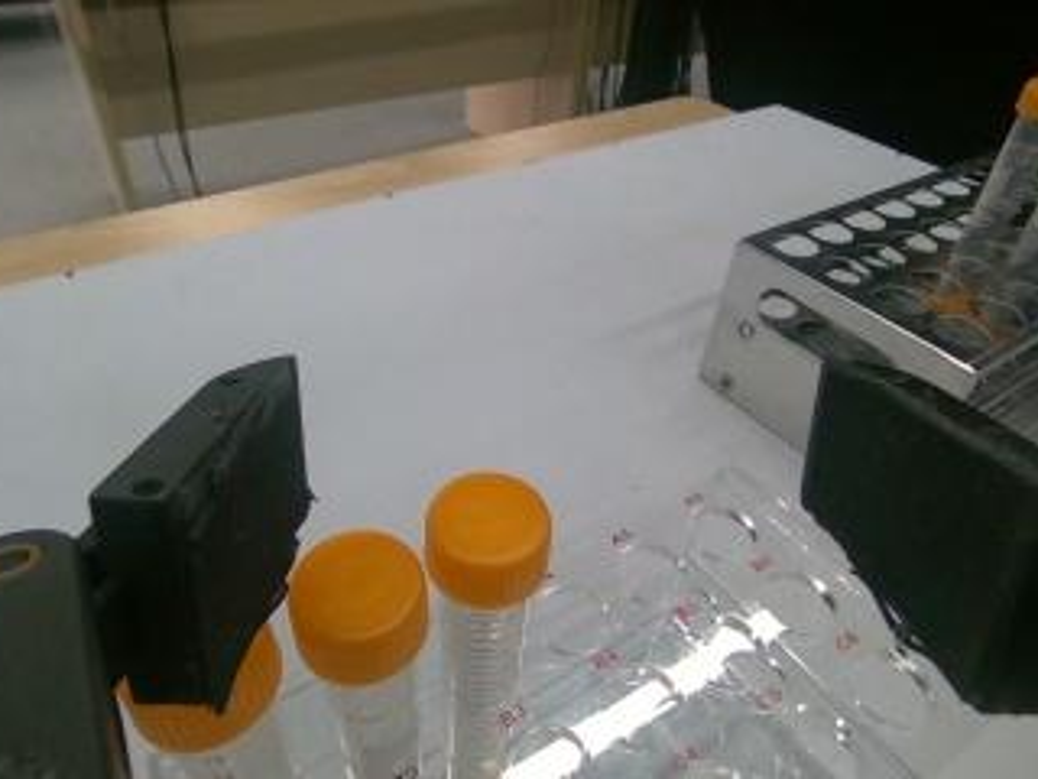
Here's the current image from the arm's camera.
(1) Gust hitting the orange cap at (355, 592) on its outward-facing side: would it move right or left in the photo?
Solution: right
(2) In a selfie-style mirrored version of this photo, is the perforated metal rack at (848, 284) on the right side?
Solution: no
